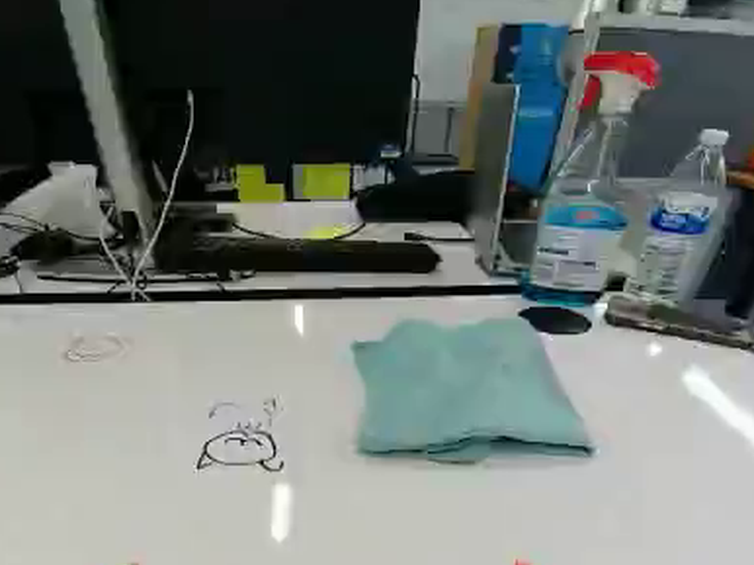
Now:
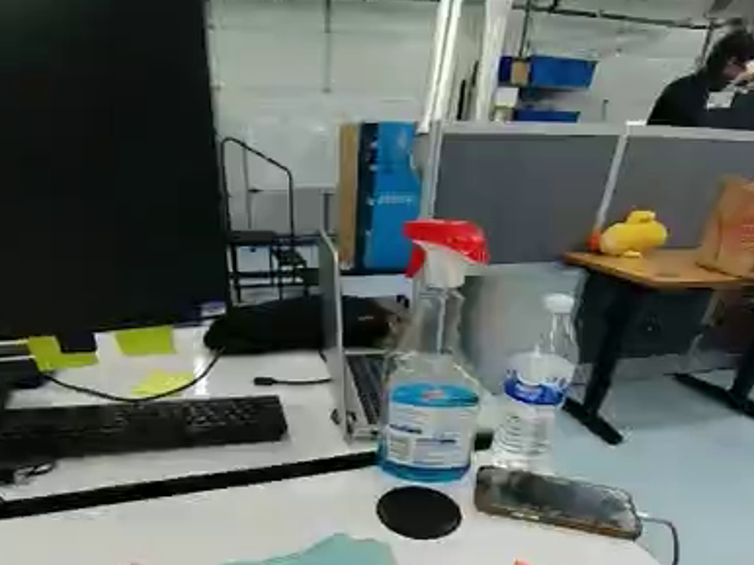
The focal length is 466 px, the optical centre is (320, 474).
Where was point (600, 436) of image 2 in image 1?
hidden
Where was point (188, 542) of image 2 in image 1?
[368, 321]
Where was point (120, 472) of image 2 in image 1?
[307, 282]
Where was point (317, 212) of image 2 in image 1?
[439, 128]
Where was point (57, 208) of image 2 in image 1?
[289, 48]
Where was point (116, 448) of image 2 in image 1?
[300, 267]
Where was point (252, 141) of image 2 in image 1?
hidden
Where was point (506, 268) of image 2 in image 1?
[650, 182]
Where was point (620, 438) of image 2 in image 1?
hidden
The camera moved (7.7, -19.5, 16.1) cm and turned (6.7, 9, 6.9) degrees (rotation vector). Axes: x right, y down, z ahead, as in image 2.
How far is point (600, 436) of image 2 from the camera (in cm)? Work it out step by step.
In image 1: hidden, so can't triangulate
Depth by eye ≈ 213.2 cm
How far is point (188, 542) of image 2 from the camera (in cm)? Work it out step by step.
In image 1: (368, 321)
Lens distortion: small
Corrected for the turn = (368, 321) rotated by (-6.7, -9, -6.9) degrees = (279, 379)
Parallax in y = 379 - 542 = -163 px
Pixels from centre = 379 - 474 = -95 px
Depth = (focal length · move down - pixels from centre · move ahead) / parallax = (466 · (-19.5) - (-95) · 16.1) / (-163) = (-9087 - (-1529.5)) / (-163) = -7557.5 / (-163) = 46.4 cm
